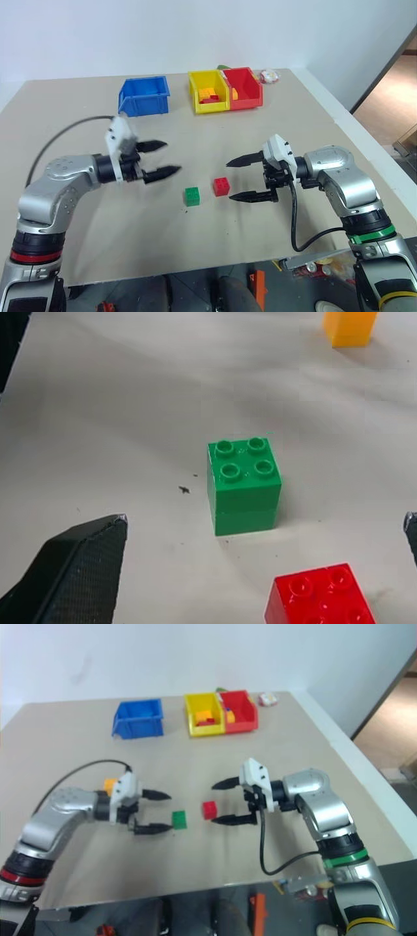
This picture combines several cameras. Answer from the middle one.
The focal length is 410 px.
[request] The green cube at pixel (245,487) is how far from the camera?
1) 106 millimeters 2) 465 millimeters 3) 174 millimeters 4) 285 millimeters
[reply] 3)
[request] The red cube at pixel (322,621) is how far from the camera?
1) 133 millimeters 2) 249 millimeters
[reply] 1)
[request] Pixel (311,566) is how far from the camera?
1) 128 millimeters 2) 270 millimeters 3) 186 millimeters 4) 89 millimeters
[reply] 3)
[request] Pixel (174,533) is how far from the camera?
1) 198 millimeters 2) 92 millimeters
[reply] 1)
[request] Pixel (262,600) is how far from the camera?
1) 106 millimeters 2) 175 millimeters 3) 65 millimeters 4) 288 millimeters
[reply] 2)
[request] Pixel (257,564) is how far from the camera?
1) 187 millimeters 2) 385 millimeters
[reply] 1)
